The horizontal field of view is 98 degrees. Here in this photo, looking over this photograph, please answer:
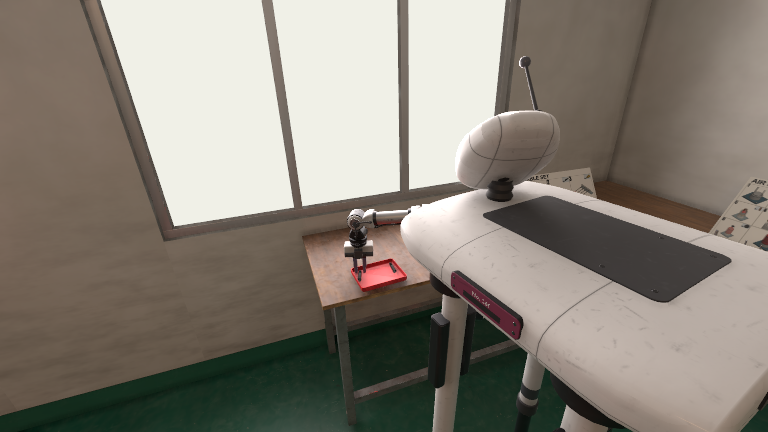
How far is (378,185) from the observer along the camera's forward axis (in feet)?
6.010

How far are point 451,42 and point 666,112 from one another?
4.386 feet

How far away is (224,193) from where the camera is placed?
1.576 metres

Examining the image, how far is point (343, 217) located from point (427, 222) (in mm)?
1179

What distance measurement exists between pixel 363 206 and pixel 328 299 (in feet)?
2.224

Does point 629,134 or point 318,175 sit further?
point 629,134

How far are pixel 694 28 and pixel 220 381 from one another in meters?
3.129

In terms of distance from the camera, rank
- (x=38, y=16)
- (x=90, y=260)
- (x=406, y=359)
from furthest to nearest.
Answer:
(x=406, y=359), (x=90, y=260), (x=38, y=16)

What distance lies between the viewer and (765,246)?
4.619ft

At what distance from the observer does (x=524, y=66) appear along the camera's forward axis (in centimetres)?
62.7

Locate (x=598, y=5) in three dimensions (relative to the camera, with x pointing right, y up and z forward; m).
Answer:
(1.150, 1.128, 1.789)

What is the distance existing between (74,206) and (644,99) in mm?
2967

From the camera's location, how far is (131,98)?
1310mm

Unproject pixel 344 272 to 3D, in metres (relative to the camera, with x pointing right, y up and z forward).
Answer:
(-0.165, -0.235, 1.390)

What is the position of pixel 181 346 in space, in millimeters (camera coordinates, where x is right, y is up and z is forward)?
(-1046, -674, 1724)

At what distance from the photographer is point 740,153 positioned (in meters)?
1.646

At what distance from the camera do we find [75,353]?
155.6 cm

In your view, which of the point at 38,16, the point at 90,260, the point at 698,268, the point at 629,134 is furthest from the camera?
the point at 629,134

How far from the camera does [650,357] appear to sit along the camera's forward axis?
32.2 centimetres

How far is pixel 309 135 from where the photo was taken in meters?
1.607

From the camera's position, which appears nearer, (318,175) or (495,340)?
(318,175)

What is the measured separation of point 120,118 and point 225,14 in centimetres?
57.2

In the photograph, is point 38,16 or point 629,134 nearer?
point 38,16
